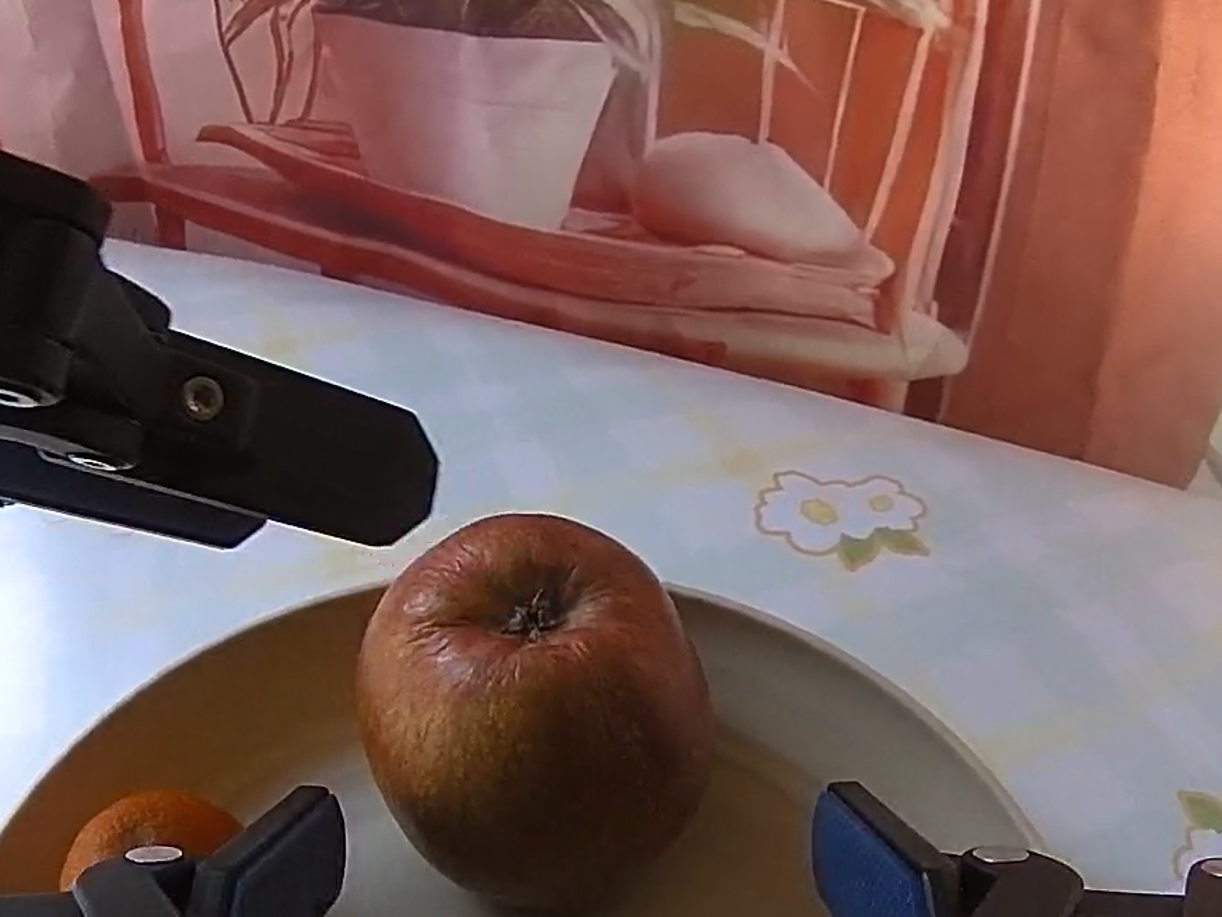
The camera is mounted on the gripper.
Q: Which side of the plate at x=853, y=700 would you tap to send it away from the middle of the picture, left or right?
A: left
Q: Would swinging the camera left bring the plate at x=853, y=700 closer to the middle of the image?
A: no
